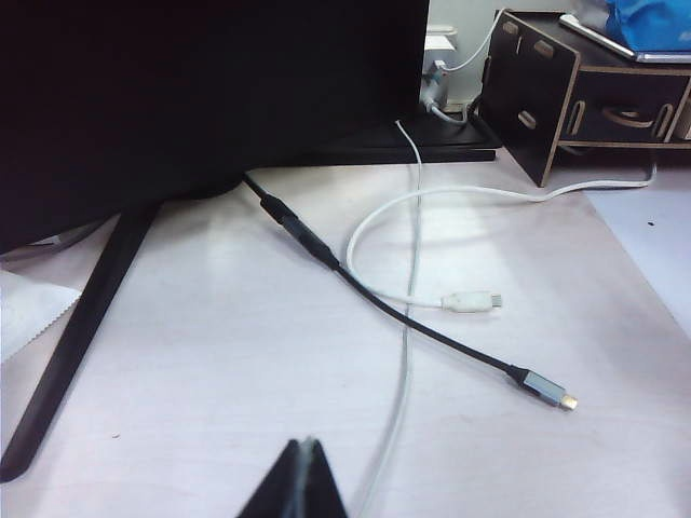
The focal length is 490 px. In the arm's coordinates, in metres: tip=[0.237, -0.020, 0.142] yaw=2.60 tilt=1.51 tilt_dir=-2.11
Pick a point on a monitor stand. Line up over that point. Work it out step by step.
Monitor stand: pixel (76, 325)
Where the gripper would land: below the image
Error right in the image ≈ -0.155 m
Error up in the image ≈ 0.162 m
Image right, in the arm's axes = (cos(yaw), sin(yaw)) = (cos(2.60), sin(2.60)) = (-0.857, 0.516)
Image up, in the arm's axes = (-sin(yaw), cos(yaw)) = (-0.516, -0.857)
Move = error right × image right + error up × image up = -0.155 × (-0.857, 0.516) + 0.162 × (-0.516, -0.857) = (0.049, -0.219) m
New position = tip + move = (0.237, -0.020) + (0.049, -0.219) = (0.286, -0.239) m
Length of the move = √(0.049² + (-0.219)²) = 0.224 m
Lined up before the move (within 0.02 m)? 0.224 ≥ 0.02, so no
